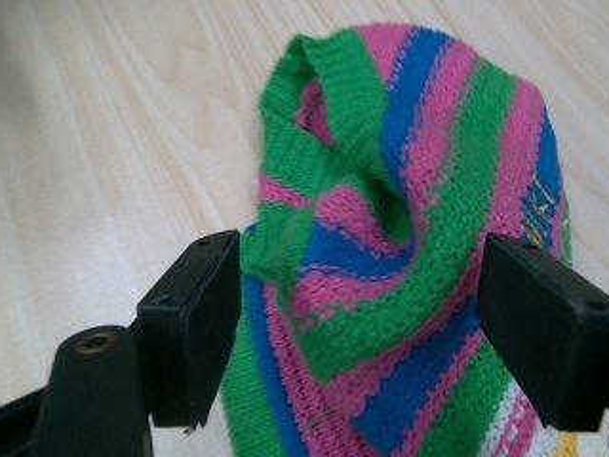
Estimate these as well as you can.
Checking: how far is the striped knitted hat at x=402, y=218 from my camera right now (cm)?
13.5 centimetres

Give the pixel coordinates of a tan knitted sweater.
No tan knitted sweater in this image

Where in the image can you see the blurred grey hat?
No blurred grey hat visible

What depth would a depth sensor at the camera report for the spot at x=472, y=410 (cm)?
9.4 centimetres

